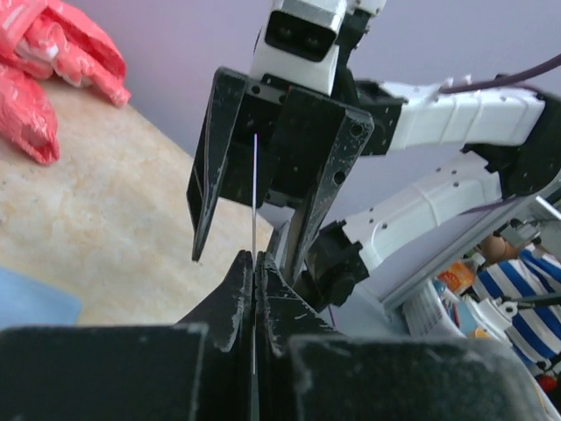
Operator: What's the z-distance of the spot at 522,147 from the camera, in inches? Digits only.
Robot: 17.8
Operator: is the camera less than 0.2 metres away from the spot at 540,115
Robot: no
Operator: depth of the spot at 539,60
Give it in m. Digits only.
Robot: 0.688
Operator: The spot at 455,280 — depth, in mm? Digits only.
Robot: 1050
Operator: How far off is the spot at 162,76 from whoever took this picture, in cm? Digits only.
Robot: 77.6
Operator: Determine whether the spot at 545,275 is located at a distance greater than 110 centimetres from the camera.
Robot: yes
